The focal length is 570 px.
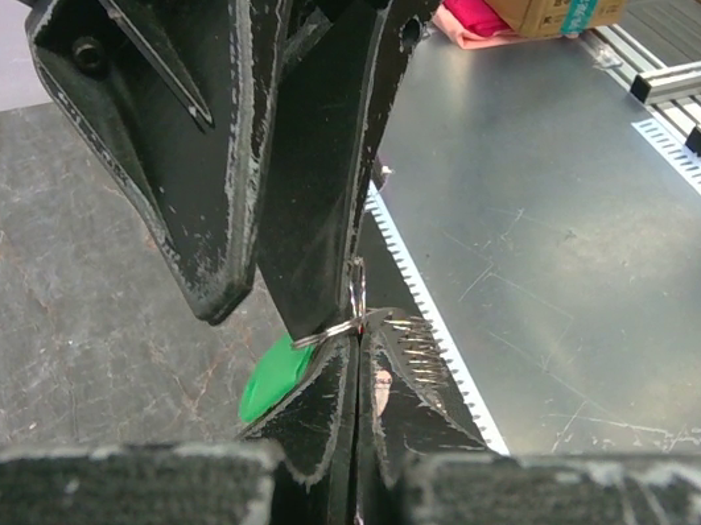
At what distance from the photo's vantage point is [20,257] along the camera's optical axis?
1.912 ft

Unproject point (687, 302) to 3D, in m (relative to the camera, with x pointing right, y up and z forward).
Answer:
(0.317, -0.038, 0.525)

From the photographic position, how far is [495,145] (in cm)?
67.6

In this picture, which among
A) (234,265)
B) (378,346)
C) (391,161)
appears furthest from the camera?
(391,161)

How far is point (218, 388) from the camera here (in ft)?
1.59

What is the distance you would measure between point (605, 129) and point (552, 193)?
142 millimetres

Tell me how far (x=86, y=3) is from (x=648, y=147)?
27.02 inches

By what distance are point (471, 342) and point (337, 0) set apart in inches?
15.69

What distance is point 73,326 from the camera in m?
0.53

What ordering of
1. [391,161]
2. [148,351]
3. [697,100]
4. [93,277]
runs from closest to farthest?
[148,351] < [93,277] < [391,161] < [697,100]

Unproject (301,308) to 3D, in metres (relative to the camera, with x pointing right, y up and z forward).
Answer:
(-0.012, -0.011, 0.136)

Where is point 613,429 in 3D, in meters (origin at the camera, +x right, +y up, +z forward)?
(0.211, -0.134, 0.449)

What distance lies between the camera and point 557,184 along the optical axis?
0.63 meters

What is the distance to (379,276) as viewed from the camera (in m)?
0.55

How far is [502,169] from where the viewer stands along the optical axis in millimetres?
648

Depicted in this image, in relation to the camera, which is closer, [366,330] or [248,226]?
[248,226]

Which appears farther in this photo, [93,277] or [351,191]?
[93,277]

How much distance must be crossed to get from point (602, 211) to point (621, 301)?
0.391ft

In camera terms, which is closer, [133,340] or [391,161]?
[133,340]

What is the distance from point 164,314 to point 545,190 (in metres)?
0.42

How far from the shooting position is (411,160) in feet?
2.17

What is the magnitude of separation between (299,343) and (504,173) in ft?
1.82

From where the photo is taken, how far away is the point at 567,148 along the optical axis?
26.40 inches
